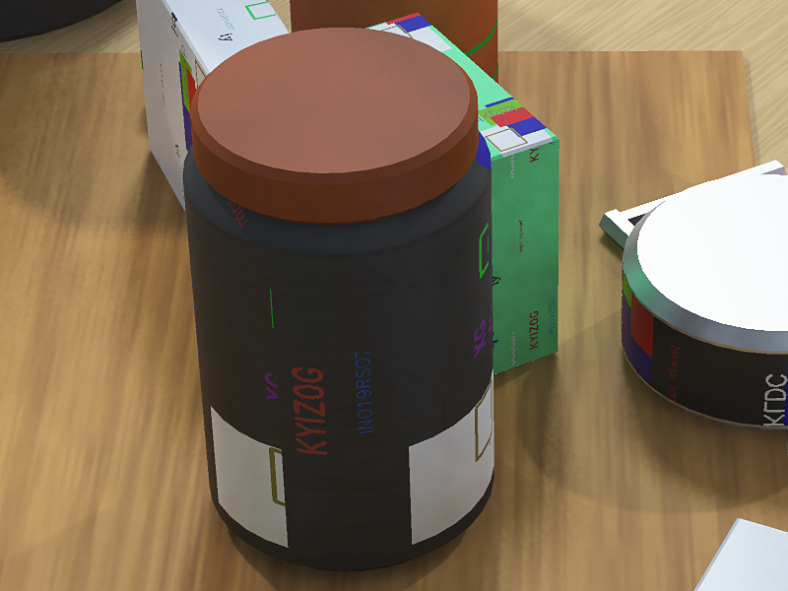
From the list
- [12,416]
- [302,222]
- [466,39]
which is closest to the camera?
[302,222]

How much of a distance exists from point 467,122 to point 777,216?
156 mm

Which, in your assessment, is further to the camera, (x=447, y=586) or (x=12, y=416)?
(x=12, y=416)

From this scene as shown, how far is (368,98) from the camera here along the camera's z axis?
712mm

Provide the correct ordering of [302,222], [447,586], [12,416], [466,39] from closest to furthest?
[302,222], [447,586], [12,416], [466,39]

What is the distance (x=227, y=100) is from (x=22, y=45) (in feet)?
0.960

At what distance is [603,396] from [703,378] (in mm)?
35

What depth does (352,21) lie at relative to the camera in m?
0.879

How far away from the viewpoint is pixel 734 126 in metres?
0.932

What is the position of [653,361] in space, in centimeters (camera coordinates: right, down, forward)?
(7.3, 1.9, 80.9)

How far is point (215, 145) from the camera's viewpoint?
2.291 feet

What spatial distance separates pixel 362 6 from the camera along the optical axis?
87.4 cm

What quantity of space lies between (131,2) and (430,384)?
32.8 cm

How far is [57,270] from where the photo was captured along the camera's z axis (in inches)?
34.54

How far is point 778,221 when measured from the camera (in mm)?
826

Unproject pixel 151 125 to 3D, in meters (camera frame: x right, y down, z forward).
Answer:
(-0.078, -0.054, 0.919)

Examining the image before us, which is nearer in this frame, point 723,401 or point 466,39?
point 723,401

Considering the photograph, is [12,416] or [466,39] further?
[466,39]

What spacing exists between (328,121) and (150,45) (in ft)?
0.657

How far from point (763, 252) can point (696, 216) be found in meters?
0.026

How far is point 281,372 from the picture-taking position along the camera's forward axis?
719 millimetres

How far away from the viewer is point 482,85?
2.672 feet

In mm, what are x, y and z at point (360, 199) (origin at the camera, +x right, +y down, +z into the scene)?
(-8, -23, 689)
